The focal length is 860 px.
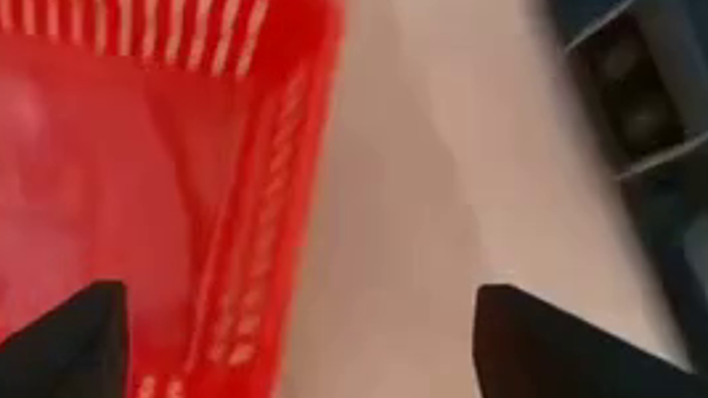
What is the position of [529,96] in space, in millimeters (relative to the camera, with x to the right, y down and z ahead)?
(53, -32, 279)

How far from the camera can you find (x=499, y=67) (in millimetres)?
279

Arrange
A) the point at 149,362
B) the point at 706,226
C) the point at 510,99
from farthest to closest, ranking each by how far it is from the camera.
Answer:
the point at 510,99, the point at 706,226, the point at 149,362

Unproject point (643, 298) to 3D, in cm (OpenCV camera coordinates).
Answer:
(8.5, 3.0, 27.2)

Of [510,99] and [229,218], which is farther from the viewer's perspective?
[510,99]

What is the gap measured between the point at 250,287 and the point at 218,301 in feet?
0.089

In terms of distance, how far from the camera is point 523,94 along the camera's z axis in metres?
0.279

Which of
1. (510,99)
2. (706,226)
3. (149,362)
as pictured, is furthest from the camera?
(510,99)

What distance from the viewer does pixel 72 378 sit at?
78mm

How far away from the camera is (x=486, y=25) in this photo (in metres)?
0.282

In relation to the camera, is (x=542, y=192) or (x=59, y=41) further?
(x=542, y=192)

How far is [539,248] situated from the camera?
0.268 m

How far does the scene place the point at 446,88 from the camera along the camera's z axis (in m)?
0.274

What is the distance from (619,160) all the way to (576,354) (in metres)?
0.184

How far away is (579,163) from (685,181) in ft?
0.115

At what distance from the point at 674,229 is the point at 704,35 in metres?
0.060

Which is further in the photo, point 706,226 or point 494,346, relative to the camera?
point 706,226

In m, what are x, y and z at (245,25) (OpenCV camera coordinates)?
(-0.030, -0.047, 0.230)

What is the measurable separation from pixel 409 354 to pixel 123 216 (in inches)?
3.61

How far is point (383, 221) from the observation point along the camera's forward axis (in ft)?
0.854

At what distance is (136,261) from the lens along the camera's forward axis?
24.1cm

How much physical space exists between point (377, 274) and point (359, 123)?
0.046 m

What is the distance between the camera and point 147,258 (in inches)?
9.51
